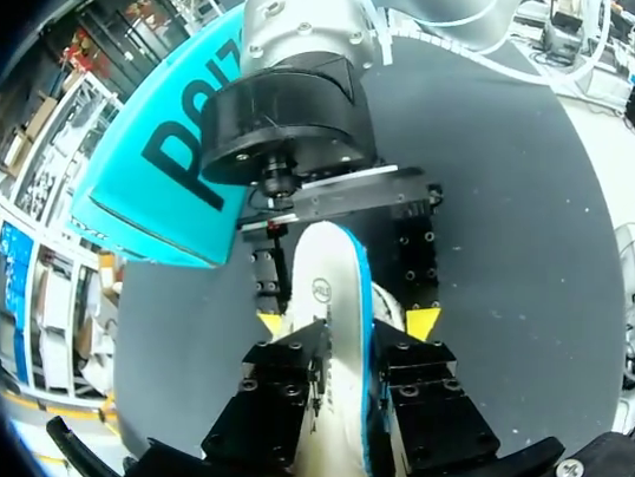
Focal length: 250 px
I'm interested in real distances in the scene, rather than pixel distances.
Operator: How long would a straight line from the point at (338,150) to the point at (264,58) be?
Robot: 3.3 in
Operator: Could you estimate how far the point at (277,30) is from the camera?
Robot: 4.1 in
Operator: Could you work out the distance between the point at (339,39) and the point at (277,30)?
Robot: 1.4 in
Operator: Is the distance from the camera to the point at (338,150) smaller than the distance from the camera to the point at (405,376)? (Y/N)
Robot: N
